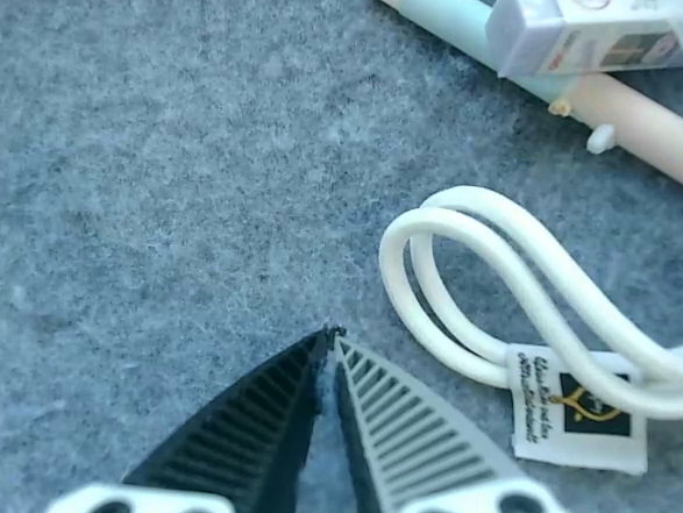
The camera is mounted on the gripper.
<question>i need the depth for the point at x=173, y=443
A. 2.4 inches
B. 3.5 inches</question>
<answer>B</answer>
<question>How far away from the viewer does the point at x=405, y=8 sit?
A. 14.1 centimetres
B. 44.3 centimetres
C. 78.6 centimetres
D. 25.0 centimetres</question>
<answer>A</answer>
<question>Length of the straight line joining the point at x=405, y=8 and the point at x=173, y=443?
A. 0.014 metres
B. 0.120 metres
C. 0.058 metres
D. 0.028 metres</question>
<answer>B</answer>
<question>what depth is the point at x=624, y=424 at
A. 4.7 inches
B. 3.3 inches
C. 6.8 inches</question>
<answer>A</answer>
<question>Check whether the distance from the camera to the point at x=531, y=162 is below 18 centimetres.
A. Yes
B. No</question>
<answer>A</answer>
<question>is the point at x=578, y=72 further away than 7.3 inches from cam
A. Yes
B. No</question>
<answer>B</answer>
